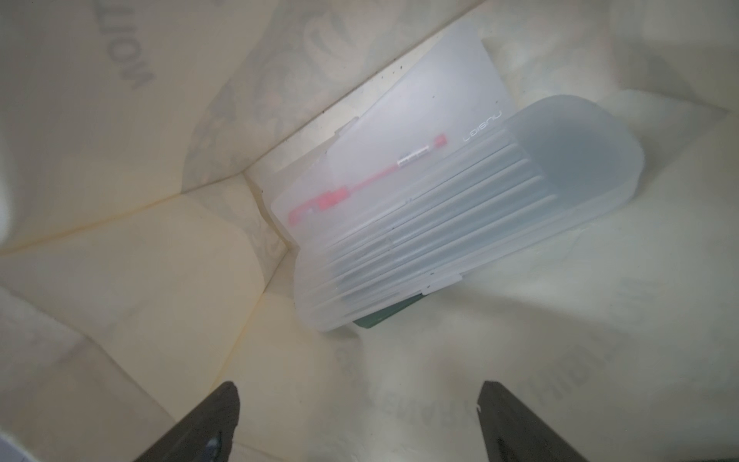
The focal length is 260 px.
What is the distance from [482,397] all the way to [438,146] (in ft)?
0.469

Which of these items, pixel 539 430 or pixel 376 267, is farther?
pixel 376 267

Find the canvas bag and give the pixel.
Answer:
[120, 279]

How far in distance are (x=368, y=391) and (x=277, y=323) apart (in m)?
0.080

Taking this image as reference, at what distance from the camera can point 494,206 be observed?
0.147 m

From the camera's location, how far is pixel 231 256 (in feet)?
0.634

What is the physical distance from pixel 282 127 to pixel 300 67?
1.98 inches

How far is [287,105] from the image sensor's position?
0.194m

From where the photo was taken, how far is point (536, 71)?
166mm

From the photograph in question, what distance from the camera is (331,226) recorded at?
8.53 inches

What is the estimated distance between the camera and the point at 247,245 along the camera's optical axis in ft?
0.691

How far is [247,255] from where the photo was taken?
0.682 ft

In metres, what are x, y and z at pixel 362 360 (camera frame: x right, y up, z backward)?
(0.002, -0.083, -0.195)

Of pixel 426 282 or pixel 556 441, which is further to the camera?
pixel 426 282

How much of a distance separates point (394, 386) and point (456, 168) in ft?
0.464

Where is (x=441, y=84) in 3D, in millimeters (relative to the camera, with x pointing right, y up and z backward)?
(53, 96, -169)

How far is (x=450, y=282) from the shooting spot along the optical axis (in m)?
0.155

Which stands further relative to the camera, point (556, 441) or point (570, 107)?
point (570, 107)
